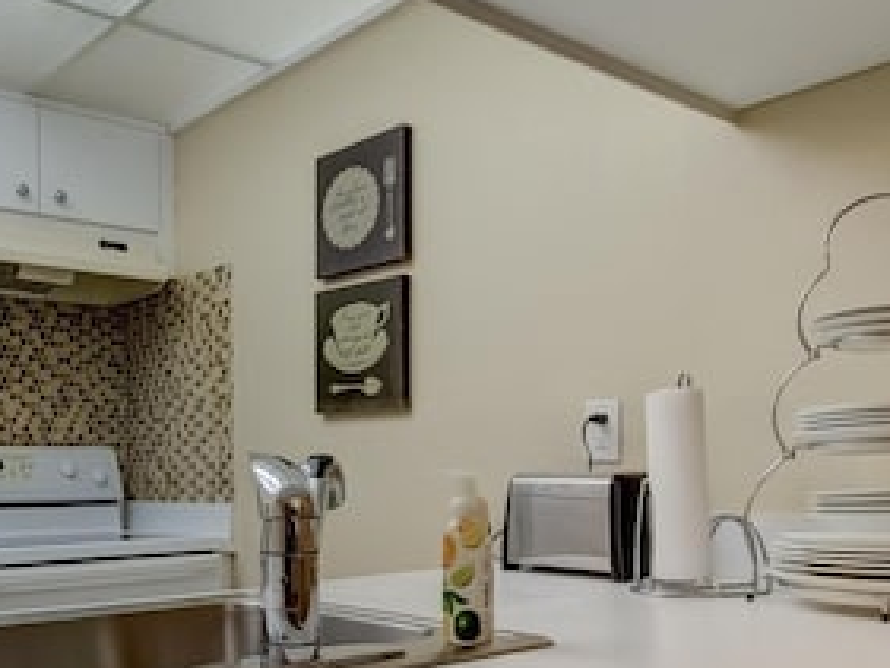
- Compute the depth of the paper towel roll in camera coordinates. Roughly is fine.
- 5 ft
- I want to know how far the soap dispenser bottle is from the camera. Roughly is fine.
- 4 ft
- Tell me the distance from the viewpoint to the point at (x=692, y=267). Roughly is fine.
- 6 ft
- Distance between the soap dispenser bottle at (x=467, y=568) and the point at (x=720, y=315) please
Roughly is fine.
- 3 ft
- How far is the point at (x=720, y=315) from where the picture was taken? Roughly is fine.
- 6 ft
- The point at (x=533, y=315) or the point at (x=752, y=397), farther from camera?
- the point at (x=533, y=315)
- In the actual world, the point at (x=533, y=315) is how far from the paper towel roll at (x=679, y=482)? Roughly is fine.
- 2 ft
